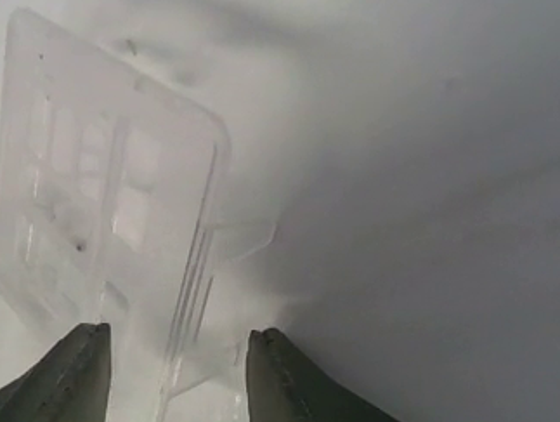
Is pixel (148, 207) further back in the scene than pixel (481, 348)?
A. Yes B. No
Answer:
A
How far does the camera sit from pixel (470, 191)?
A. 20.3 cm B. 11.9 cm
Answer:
B
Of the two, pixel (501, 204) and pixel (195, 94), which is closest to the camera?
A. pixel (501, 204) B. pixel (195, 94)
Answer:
A
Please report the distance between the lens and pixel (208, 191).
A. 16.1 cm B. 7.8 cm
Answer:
A
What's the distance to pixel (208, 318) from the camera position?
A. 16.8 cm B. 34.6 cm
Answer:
A
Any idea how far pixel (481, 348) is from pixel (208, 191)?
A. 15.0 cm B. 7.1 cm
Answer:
B
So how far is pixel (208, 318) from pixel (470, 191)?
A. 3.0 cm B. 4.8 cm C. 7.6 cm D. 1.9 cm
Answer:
C
